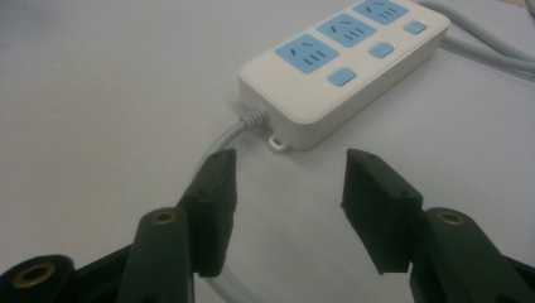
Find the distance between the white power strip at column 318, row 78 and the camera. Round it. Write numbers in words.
seven inches
